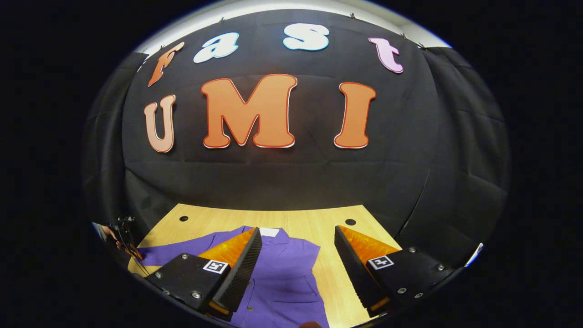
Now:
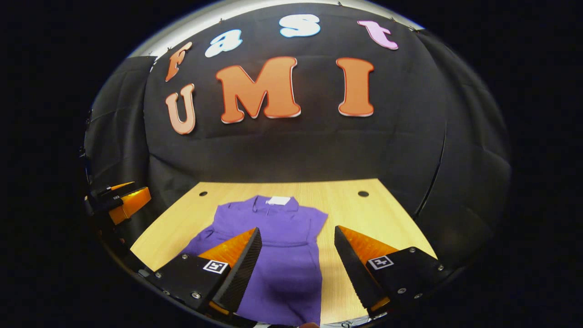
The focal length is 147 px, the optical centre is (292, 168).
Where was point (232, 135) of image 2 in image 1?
[214, 161]
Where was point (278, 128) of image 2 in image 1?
[266, 158]
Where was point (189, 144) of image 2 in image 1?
[167, 164]
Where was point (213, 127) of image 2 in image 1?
[194, 149]
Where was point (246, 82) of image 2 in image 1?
[235, 101]
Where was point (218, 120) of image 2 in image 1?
[200, 144]
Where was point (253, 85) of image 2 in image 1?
[243, 106]
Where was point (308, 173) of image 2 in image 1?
[295, 202]
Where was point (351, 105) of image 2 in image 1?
[347, 137]
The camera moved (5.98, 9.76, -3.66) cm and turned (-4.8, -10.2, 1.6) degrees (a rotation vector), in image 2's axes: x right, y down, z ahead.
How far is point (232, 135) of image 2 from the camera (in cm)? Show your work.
Same point in image 1: (214, 161)
Lens distortion: too large to triangulate
Depth ≈ 62.1 cm
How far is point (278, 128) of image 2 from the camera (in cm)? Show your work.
Same point in image 1: (266, 158)
Lens distortion: too large to triangulate
Depth ≈ 59.3 cm
